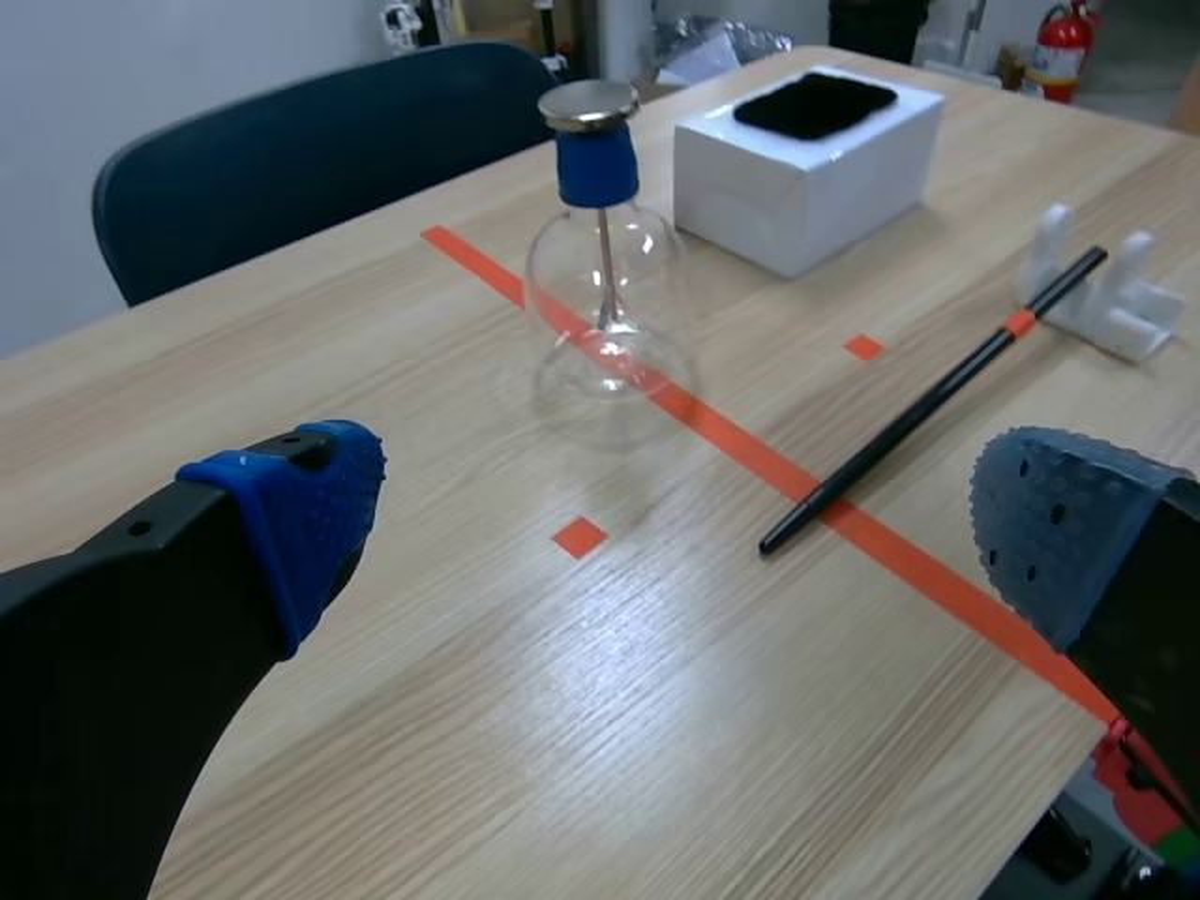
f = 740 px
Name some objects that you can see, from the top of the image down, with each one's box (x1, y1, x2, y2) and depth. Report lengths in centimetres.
- red fire extinguisher: [1028, 0, 1095, 103], 206.6 cm
- dark blue chair: [94, 43, 555, 306], 56.1 cm
- white box: [673, 66, 943, 278], 46.3 cm
- clear glass flask: [525, 81, 694, 444], 37.4 cm
- white plastic holder: [1016, 204, 1185, 362], 40.7 cm

